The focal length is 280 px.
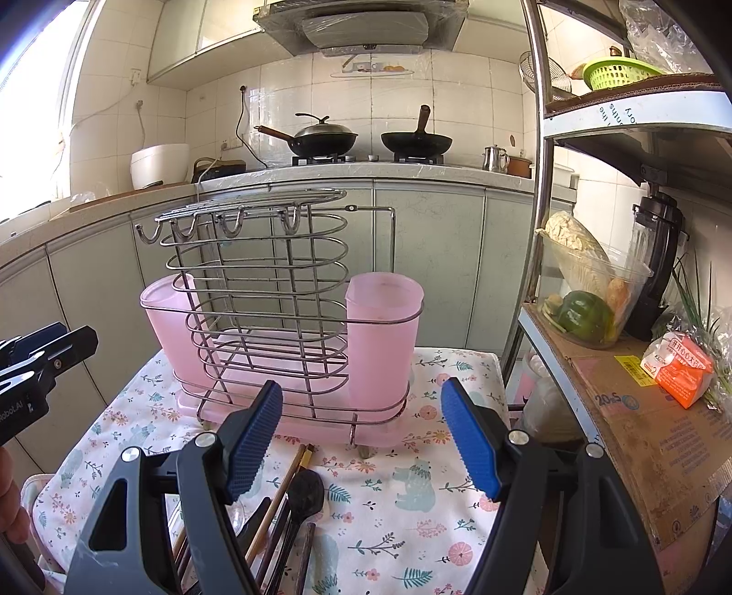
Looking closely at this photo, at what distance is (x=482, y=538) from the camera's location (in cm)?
16.3

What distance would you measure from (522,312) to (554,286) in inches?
3.65

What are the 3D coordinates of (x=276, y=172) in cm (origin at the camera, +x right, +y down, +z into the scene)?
(-32.3, -50.7, 90.6)

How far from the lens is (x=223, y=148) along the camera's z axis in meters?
1.37

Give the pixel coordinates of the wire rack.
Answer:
(279,321)

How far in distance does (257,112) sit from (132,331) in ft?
4.45

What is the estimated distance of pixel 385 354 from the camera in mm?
211

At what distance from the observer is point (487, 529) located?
16.9cm

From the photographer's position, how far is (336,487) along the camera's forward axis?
0.23m

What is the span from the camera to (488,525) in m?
0.17

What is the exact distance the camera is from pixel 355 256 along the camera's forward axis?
102.9 centimetres

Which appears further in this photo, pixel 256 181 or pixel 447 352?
pixel 256 181

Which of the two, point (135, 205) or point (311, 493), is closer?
point (311, 493)

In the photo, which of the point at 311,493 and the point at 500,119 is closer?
the point at 311,493

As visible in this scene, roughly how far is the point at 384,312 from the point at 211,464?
0.15 meters

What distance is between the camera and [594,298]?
1.172 feet

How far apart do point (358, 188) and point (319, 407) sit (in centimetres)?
84.2

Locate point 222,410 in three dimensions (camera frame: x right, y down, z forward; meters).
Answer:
(-0.154, 0.107, 0.266)
